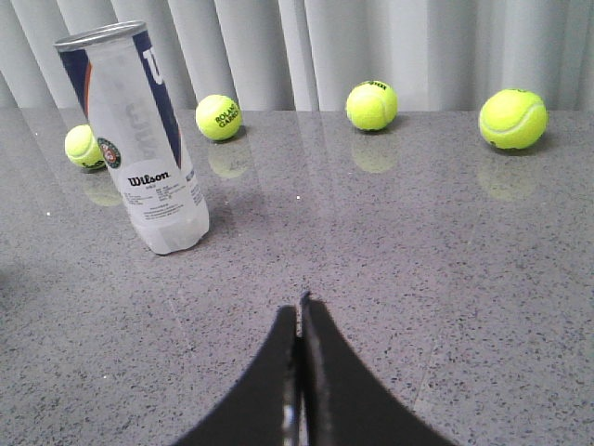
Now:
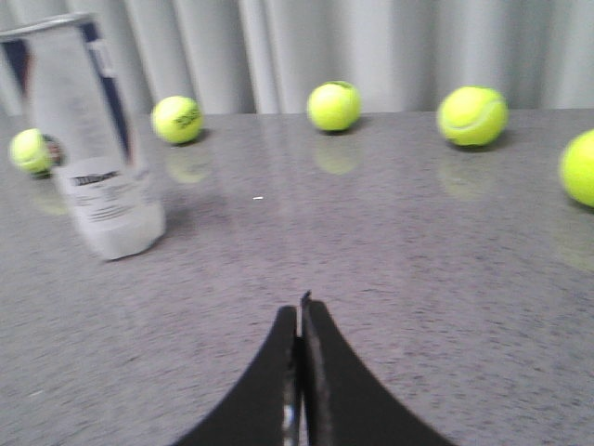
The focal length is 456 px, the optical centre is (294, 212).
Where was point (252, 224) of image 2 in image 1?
[294, 224]
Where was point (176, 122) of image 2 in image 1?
[217, 120]
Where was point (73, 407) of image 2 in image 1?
[136, 395]
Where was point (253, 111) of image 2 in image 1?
[291, 108]
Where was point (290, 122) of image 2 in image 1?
[328, 120]
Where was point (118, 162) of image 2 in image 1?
[168, 164]
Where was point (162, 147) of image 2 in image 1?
[204, 143]
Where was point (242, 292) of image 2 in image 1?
[287, 291]
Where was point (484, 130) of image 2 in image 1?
[524, 134]
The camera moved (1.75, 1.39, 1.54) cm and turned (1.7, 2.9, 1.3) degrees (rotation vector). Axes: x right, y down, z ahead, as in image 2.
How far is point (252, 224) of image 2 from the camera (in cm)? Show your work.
Match in image 1: (294, 224)
Lens distortion: small
Without the rotation = (294, 224) rotated by (-1.7, -2.9, -1.3) degrees = (271, 238)
Parallax in x = 271 − 252 = 19 px
Pixels from centre = 271 − 294 = -23 px
Depth = (focal length × move right − pixels from centre × move ahead) ÷ parallax = (456 × 1.75 − (-23) × 1.54) ÷ 19 = (798 − (-35.42)) ÷ 19 = 833.42 ÷ 19 = 43.9 cm
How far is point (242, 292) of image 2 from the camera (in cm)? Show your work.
Match in image 1: (287, 291)
Lens distortion: small
Without the rotation = (287, 291) rotated by (-1.7, -2.9, -1.3) degrees = (266, 306)
Parallax in x = 266 − 242 = 24 px
Pixels from centre = 266 − 294 = -28 px
Depth = (focal length × move right − pixels from centre × move ahead) ÷ parallax = (456 × 1.75 − (-28) × 1.54) ÷ 24 = (798 − (-43.12)) ÷ 24 = 841.12 ÷ 24 = 35.0 cm
